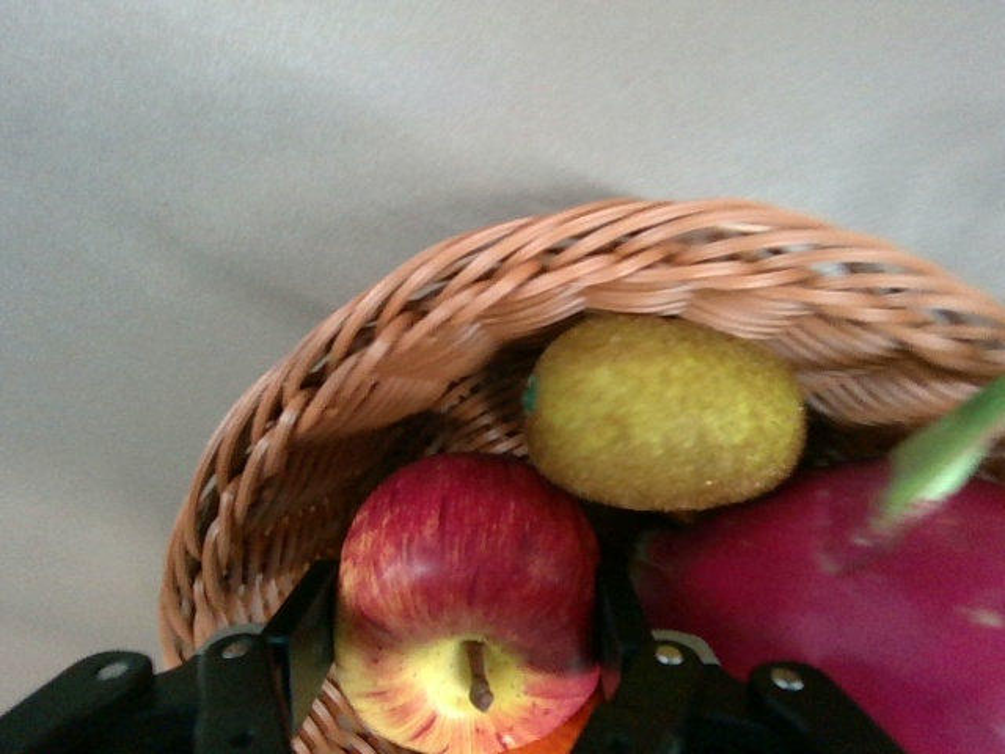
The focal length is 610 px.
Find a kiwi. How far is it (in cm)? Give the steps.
Location: (657, 415)
Endpoints: (525, 413), (804, 413)
Size in pixels = 804 - 525 = 279 px
Real size ~ 6.4 cm
Depth = focal length * real size / size in pixels = 610 * 6.4 / 279 = 14.0 cm
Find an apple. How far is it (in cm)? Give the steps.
Location: (465, 619)
Endpoints: (339, 603), (592, 603)
Size in pixels = 592 - 339 = 253 px
Real size ~ 5.6 cm
Depth = focal length * real size / size in pixels = 610 * 5.6 / 253 = 13.5 cm
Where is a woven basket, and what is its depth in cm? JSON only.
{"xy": [416, 369], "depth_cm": 14.4}
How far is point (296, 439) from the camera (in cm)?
13.4
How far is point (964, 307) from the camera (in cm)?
12.6
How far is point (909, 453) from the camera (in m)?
0.132
